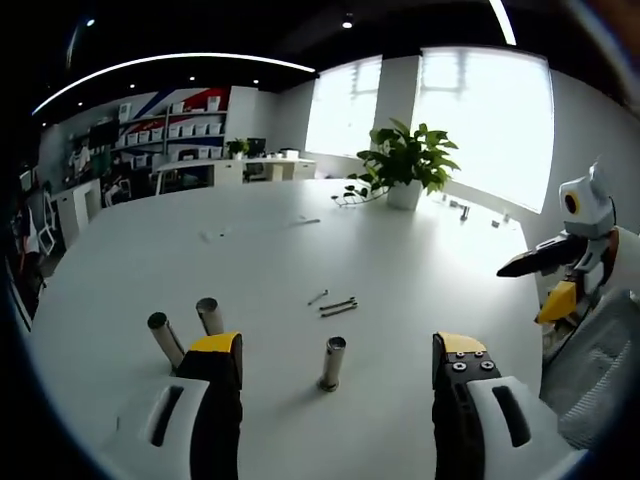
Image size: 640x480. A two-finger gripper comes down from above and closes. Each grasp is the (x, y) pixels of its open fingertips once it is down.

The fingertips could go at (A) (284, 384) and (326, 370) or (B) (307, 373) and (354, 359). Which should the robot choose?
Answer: B

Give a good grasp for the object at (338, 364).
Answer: [[309, 361], [353, 370]]

